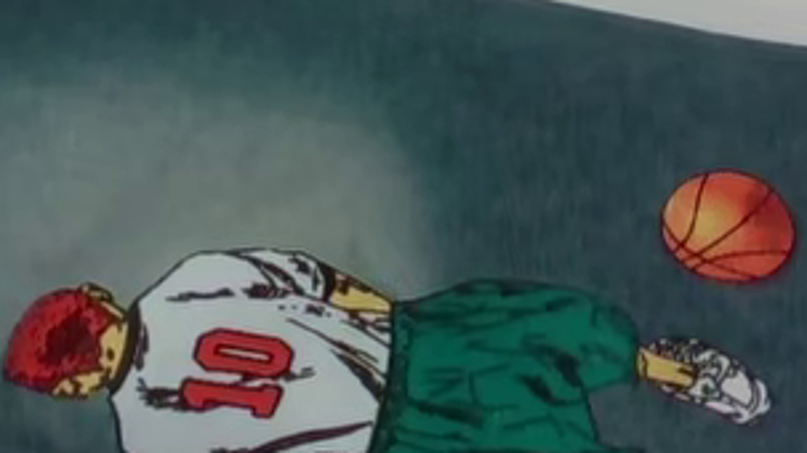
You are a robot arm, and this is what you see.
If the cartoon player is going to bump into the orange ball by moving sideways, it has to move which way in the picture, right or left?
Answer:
Right
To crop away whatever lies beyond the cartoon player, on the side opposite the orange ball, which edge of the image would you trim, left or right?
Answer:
Left
